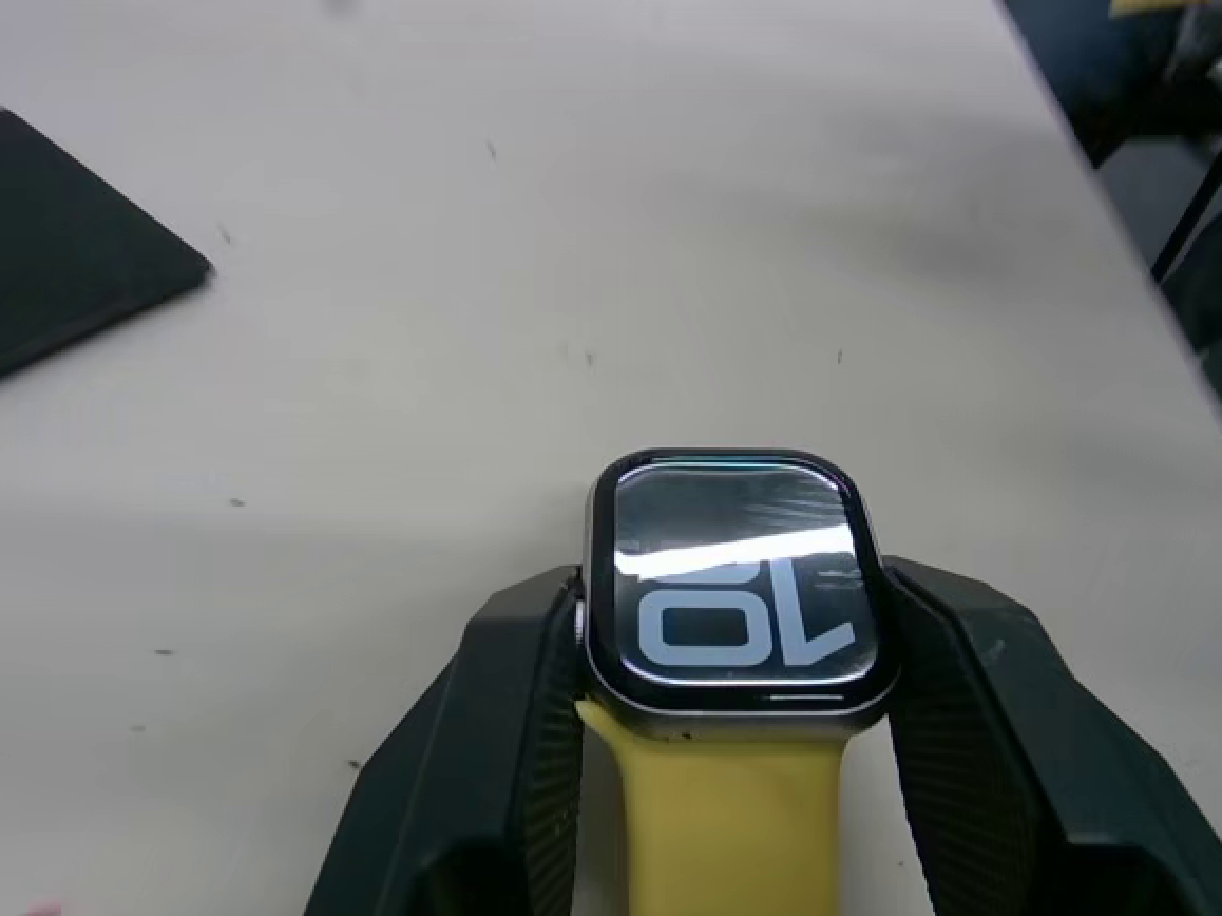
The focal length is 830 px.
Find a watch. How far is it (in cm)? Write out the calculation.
Pixel: (741, 644)
Endpoints: (596, 731), (857, 731)
Span in pixels = 857 - 596 = 261 px
Actual span ≈ 2.8 cm
Depth = focal length * actual span / span in pixels = 830 * 2.8 / 261 = 8.9 cm
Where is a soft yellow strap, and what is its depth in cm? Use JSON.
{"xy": [733, 822], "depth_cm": 8.6}
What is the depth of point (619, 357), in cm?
16.4
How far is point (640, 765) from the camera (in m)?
0.088
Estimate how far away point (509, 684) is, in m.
0.073
